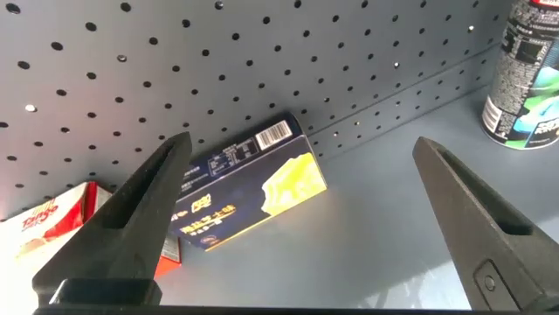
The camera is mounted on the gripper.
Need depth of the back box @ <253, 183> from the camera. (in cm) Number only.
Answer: 26.9
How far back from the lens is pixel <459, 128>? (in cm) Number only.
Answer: 31.9
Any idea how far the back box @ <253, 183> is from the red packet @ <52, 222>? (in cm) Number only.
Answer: 17.0
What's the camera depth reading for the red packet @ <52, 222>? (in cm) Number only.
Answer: 23.5
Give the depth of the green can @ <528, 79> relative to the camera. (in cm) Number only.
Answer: 22.5
